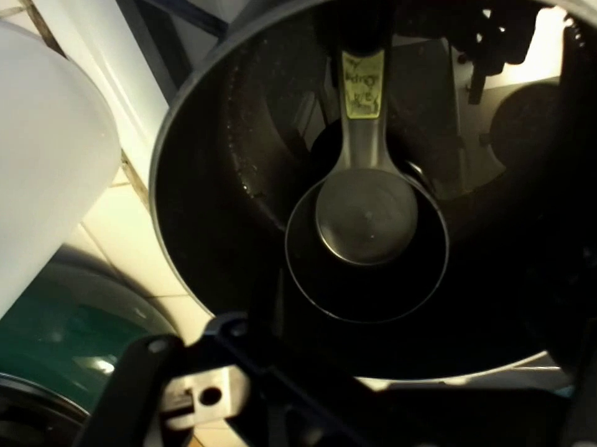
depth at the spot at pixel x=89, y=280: 14.1 in
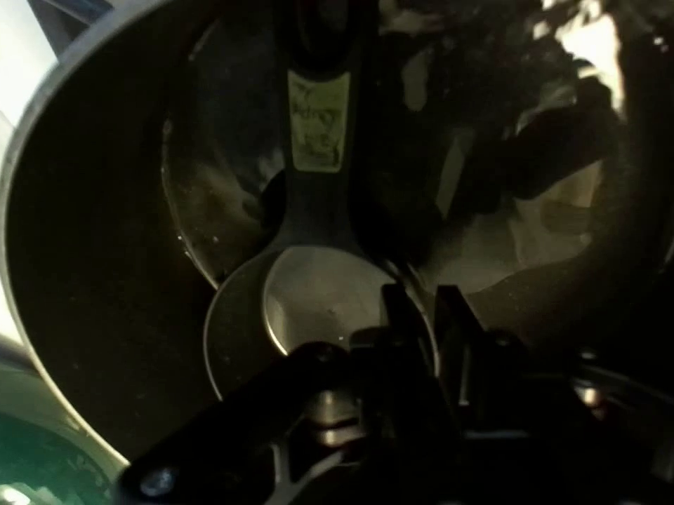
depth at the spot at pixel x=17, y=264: 4.3 in
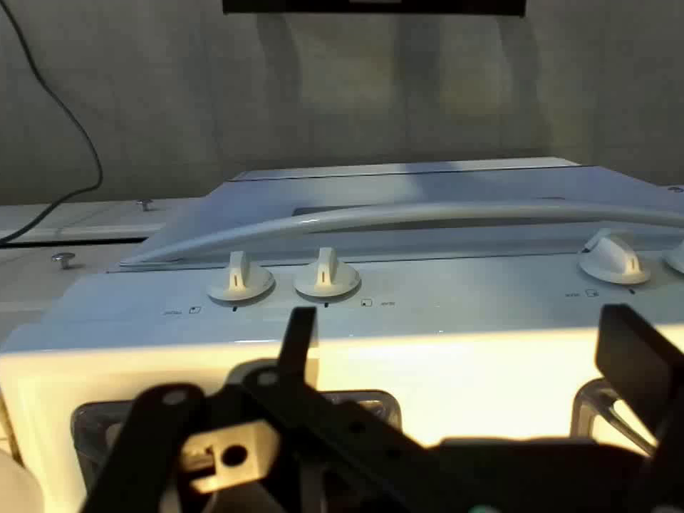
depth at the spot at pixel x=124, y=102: 43.9 in
